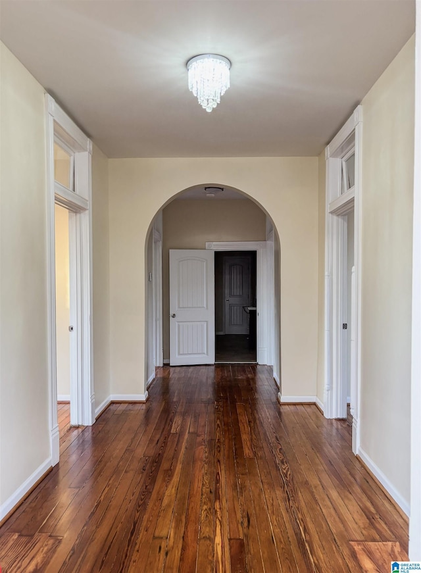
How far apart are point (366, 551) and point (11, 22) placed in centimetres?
337

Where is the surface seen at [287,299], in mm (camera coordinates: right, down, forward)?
(892, 153, 4434)

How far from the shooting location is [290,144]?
3.97m

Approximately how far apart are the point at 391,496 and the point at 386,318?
3.69 ft

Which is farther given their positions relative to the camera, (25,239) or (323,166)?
(323,166)

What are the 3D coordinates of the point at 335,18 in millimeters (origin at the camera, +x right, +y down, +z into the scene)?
(673, -1445, 2057)

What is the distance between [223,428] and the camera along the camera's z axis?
364cm

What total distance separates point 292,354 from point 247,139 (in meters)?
2.42

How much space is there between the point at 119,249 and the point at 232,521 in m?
3.14

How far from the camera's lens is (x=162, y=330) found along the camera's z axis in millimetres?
6469

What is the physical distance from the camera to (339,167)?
390 centimetres

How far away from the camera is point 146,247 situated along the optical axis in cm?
461

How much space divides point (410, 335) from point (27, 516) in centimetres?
249

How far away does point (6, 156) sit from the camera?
89.7 inches

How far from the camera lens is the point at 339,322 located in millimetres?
3963

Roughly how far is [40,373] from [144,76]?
221cm

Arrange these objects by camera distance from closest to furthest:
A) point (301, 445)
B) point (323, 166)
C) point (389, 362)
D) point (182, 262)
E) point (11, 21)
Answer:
point (11, 21)
point (389, 362)
point (301, 445)
point (323, 166)
point (182, 262)

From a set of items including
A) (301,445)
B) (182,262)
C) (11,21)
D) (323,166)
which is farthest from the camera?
(182,262)

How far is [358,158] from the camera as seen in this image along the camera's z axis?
10.0 ft

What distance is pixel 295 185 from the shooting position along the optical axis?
14.5ft

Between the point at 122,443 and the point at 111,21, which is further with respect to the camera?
the point at 122,443

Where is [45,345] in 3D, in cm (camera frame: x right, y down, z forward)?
(-122, 43, 281)

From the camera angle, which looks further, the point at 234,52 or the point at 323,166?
the point at 323,166
